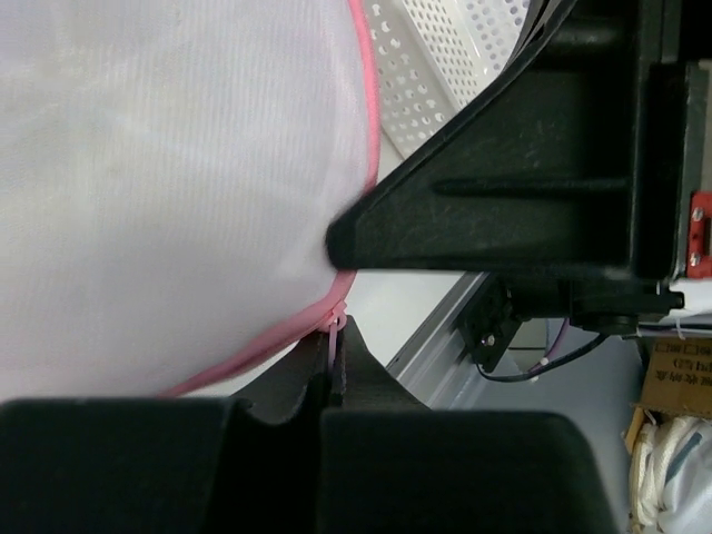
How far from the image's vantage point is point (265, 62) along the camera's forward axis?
0.376 ft

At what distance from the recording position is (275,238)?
0.376 feet

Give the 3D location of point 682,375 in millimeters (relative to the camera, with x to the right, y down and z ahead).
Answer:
(521, 168, 684)

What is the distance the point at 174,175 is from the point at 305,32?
53 mm

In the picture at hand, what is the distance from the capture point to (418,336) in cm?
37.5

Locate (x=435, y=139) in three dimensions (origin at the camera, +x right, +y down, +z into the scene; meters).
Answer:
(0.022, -0.036, 0.120)

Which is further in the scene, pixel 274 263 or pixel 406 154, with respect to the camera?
pixel 406 154

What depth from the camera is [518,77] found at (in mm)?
117

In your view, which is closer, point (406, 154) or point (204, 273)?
point (204, 273)

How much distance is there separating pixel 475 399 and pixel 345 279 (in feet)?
1.119

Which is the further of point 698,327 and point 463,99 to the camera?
point 698,327

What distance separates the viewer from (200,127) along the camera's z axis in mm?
110

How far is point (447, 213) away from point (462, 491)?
0.100 meters

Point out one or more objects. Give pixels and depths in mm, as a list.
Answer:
- bag (168,167): 108 mm

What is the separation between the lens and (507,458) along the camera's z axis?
31 millimetres

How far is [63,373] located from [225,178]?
0.065m

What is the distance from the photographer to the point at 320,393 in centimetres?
8.2

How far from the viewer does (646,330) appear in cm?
67.5
